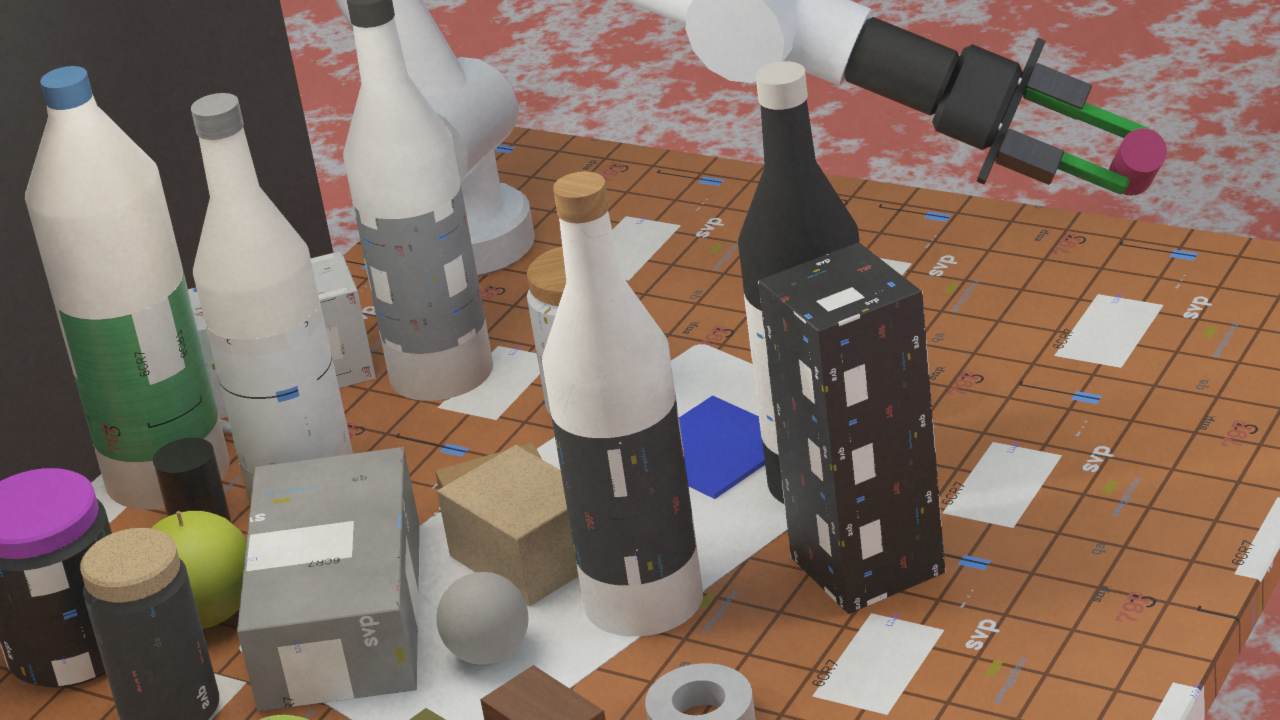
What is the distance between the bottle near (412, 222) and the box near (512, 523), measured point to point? 0.26 m
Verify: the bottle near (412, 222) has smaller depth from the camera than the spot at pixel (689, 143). Yes
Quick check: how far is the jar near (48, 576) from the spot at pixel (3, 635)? 0.07 m
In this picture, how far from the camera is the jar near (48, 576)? 1.72 m
